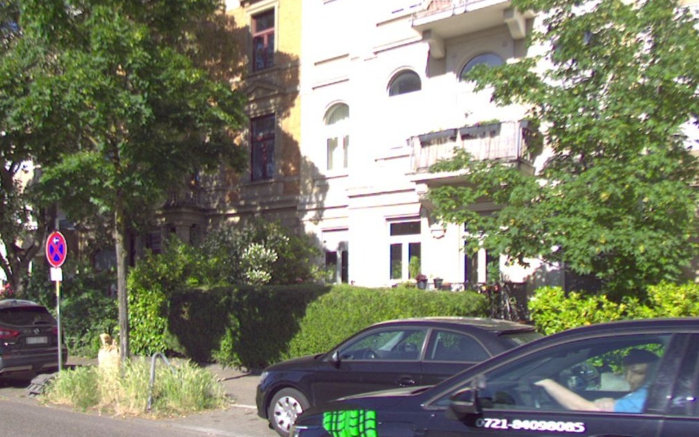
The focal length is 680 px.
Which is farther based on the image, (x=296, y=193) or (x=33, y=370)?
(x=296, y=193)

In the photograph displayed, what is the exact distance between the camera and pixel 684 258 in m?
12.8

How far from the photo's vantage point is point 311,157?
908 inches

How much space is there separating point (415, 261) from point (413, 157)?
2.75 meters

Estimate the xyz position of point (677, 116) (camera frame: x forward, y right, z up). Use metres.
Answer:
(12.53, 5.22, 1.57)

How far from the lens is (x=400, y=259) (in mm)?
21483

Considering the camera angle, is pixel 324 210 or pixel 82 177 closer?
pixel 82 177

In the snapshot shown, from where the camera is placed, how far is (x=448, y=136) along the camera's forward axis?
1753 centimetres

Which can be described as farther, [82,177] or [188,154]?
[82,177]

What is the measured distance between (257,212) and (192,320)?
9362 mm

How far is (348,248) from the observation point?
22.2 metres

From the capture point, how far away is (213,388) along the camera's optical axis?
10072 mm

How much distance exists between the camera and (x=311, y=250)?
812 inches

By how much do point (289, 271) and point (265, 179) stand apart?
5083mm

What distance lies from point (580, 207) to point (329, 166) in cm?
1264

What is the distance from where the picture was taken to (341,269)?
73.1 ft

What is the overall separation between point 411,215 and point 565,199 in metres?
7.64

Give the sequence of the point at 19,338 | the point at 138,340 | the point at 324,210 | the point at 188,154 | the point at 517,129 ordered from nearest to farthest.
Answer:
1. the point at 188,154
2. the point at 19,338
3. the point at 138,340
4. the point at 517,129
5. the point at 324,210

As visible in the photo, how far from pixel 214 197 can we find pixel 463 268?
33.9ft

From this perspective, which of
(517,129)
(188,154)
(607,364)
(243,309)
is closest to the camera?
(607,364)

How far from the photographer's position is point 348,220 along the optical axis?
22.2 m

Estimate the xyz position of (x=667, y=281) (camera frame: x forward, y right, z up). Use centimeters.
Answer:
(1255, 522, -107)

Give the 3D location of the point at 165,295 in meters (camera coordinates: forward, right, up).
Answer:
(15.74, -4.37, -1.75)
